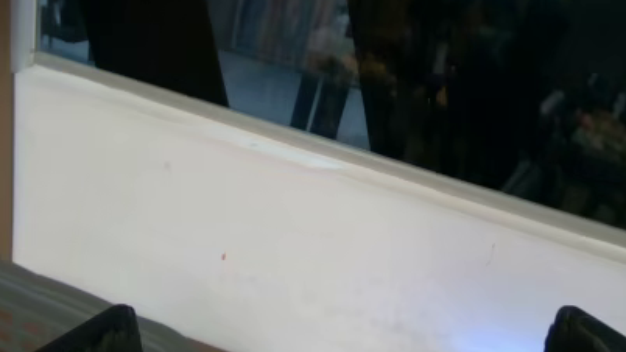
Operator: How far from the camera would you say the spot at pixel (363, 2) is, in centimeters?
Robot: Looks like 62.4 centimetres.
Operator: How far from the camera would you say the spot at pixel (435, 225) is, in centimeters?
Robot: Looks like 67.1 centimetres.
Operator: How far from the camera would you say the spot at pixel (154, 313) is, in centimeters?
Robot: Looks like 83.1 centimetres.
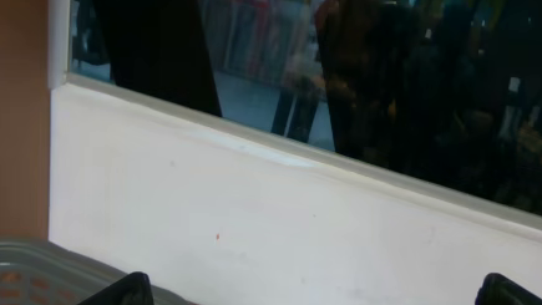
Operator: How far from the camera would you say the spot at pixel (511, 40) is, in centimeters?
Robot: Looks like 57.1 centimetres.
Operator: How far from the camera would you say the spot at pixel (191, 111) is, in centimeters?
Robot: Looks like 72.2 centimetres.
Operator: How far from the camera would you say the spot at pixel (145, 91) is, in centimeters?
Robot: Looks like 73.8 centimetres.
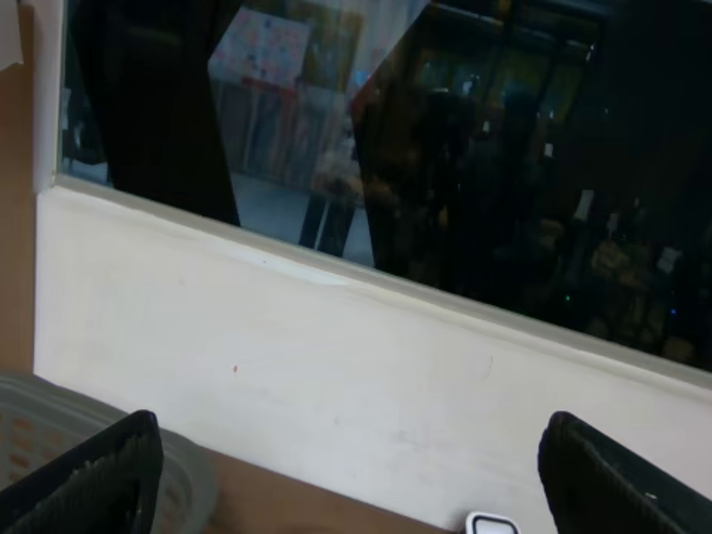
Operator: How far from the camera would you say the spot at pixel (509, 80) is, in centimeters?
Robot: Looks like 60.1 centimetres.
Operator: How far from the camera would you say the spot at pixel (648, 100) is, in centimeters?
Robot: Looks like 59.0 centimetres.
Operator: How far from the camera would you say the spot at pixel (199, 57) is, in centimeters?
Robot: Looks like 63.4 centimetres.
